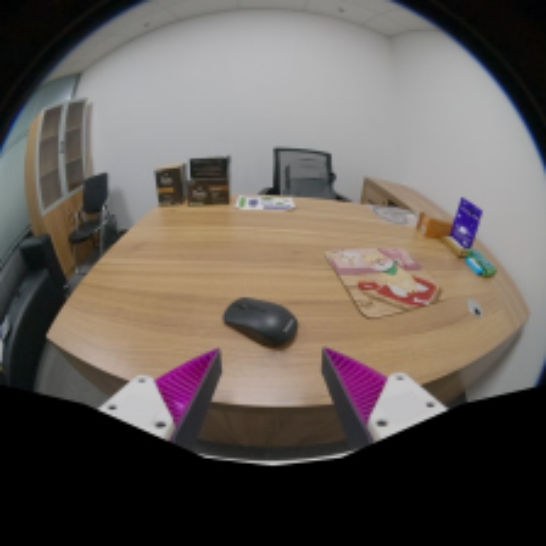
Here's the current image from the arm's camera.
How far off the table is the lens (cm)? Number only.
25.2

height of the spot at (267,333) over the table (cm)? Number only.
2.1

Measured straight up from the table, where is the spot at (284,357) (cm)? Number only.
0.0

